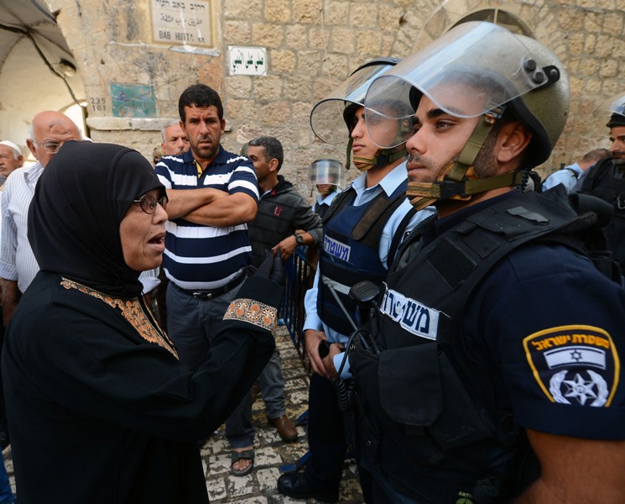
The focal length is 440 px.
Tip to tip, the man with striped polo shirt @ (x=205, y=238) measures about one hundred fifty-eight centimetres.
